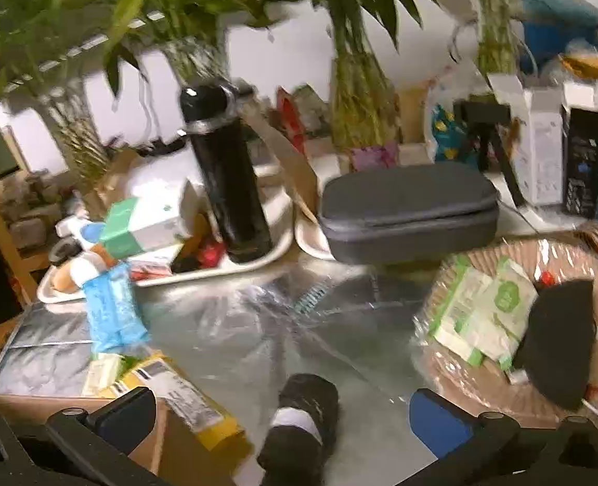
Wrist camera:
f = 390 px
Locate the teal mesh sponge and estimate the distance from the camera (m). No teal mesh sponge in this image
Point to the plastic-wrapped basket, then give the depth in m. 524,388, 0.28 meters
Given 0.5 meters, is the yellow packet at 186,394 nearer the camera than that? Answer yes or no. Yes
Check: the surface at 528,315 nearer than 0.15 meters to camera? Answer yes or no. No
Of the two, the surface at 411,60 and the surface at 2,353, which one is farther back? The surface at 411,60
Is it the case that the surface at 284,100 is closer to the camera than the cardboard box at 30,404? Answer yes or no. No
